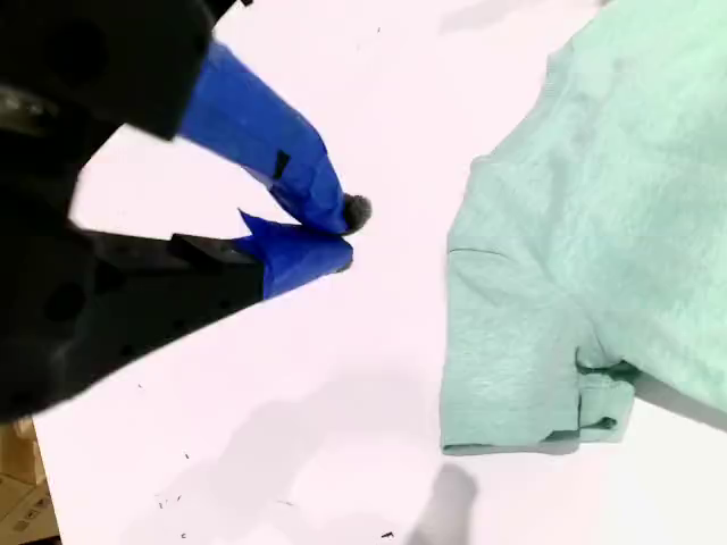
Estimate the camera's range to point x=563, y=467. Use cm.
14.7 cm
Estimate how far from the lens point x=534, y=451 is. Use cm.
15.4 cm
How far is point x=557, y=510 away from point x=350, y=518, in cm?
7.7 cm
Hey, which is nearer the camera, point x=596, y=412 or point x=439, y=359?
point x=596, y=412
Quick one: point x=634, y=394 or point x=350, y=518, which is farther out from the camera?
point x=350, y=518
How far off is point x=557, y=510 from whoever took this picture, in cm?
14.2 cm
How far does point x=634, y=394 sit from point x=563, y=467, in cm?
3.1 cm
